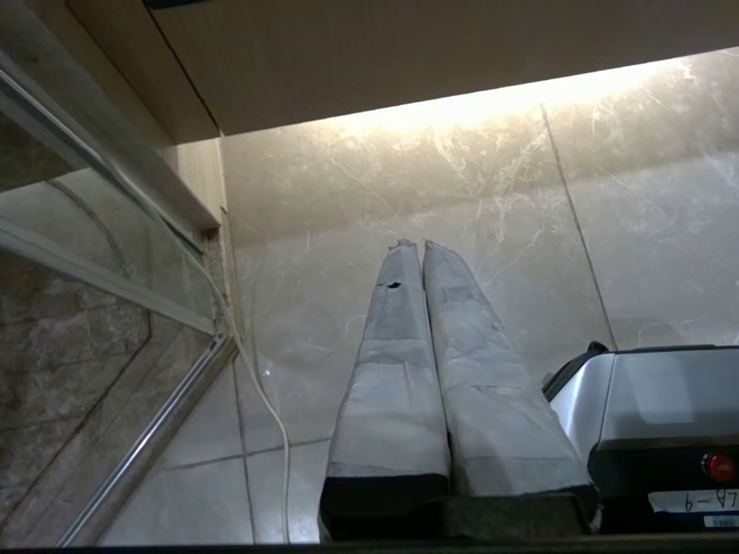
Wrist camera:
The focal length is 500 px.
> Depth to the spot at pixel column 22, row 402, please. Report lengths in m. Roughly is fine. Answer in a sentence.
In this image, the depth of the spot at pixel column 22, row 402 is roughly 0.77 metres.
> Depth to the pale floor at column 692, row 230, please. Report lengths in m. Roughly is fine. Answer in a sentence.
In this image, the depth of the pale floor at column 692, row 230 is roughly 0.83 metres.
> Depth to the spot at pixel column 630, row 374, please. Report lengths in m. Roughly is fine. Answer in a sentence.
In this image, the depth of the spot at pixel column 630, row 374 is roughly 0.53 metres.
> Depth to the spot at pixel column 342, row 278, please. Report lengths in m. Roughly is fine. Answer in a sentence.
In this image, the depth of the spot at pixel column 342, row 278 is roughly 0.83 metres.
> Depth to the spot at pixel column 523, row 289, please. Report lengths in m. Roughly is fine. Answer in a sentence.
In this image, the depth of the spot at pixel column 523, row 289 is roughly 0.82 metres.
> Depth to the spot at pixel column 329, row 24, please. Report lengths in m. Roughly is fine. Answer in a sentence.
In this image, the depth of the spot at pixel column 329, row 24 is roughly 0.51 metres.
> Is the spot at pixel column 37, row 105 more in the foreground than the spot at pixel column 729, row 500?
yes
